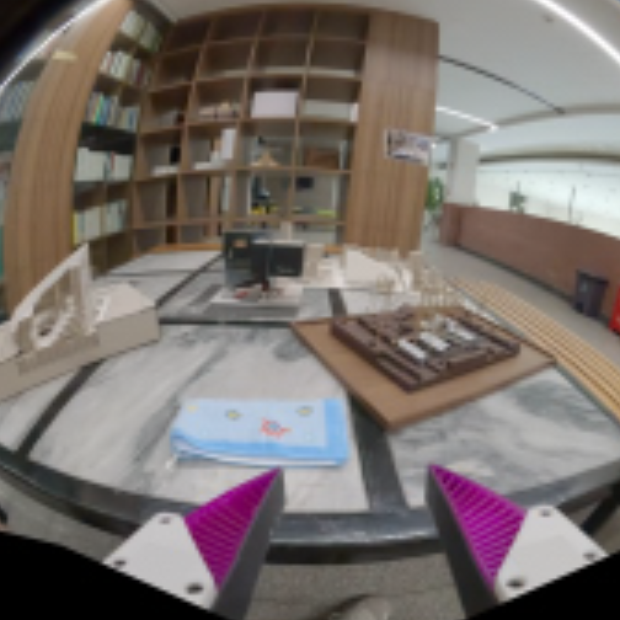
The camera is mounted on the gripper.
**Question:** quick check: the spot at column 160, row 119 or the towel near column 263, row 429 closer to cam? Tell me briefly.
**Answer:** Should be the towel near column 263, row 429.

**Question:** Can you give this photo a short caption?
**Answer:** Open gripper facing a table with a cloth and architectural models

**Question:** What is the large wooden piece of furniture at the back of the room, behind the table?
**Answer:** A bookshelf

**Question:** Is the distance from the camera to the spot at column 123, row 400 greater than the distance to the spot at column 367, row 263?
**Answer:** no

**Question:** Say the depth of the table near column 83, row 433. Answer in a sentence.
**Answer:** The table near column 83, row 433 sits about 39.9cm away.

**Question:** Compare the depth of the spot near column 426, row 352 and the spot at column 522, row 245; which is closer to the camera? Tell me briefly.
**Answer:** Going with the spot near column 426, row 352.

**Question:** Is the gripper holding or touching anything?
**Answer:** No, the gripper's jaws are open and empty.

